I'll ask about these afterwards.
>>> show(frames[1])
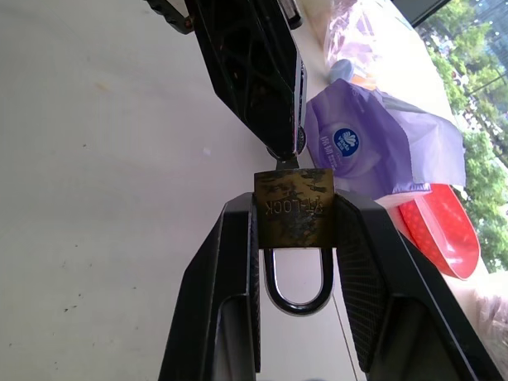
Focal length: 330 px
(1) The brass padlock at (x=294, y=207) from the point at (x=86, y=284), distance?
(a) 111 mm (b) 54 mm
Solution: (a)
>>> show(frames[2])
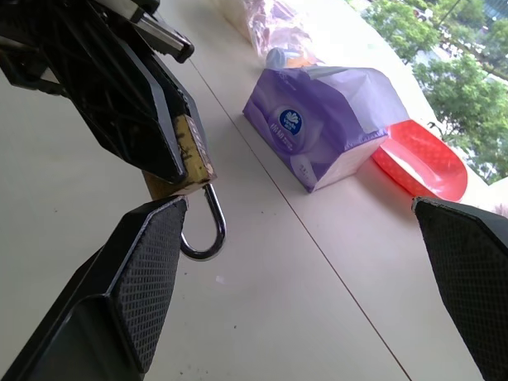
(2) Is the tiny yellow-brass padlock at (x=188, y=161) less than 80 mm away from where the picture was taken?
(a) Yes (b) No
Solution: (b)
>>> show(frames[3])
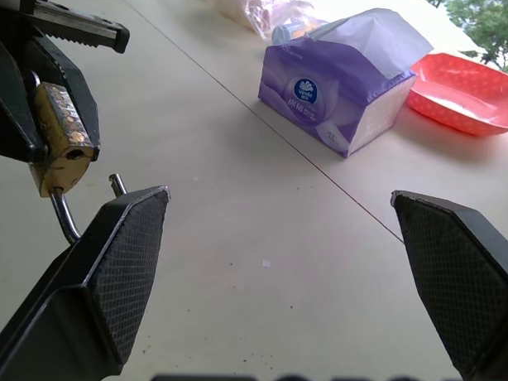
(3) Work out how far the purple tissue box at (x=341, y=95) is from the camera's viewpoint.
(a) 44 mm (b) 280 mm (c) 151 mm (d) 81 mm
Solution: (b)
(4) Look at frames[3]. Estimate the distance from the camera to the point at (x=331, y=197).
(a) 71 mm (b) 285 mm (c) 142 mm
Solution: (b)
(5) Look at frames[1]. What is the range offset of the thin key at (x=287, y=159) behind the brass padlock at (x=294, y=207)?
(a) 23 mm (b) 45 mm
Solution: (a)
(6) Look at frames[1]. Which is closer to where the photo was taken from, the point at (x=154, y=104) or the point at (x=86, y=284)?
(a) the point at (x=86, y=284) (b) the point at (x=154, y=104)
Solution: (a)
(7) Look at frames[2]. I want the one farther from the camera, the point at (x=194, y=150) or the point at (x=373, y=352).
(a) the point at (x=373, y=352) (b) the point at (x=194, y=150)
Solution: (a)
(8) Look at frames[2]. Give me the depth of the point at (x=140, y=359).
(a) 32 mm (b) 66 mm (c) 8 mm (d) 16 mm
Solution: (b)
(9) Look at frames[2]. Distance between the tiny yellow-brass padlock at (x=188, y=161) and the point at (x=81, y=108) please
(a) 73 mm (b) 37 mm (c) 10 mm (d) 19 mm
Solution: (b)
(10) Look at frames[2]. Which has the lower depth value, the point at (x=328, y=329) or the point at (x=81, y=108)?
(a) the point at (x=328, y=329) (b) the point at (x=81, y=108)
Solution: (b)
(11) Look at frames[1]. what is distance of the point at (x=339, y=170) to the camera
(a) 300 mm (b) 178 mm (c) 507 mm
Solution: (a)
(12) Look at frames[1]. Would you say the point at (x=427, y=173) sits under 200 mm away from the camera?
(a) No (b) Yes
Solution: (a)
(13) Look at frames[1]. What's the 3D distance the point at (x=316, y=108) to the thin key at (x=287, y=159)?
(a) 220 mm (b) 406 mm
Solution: (a)
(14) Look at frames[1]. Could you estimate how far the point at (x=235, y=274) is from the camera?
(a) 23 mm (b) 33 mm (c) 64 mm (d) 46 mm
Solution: (c)
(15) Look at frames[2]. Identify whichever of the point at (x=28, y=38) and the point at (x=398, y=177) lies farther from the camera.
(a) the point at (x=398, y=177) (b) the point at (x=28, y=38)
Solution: (a)
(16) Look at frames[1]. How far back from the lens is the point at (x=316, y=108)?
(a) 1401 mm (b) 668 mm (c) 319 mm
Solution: (c)
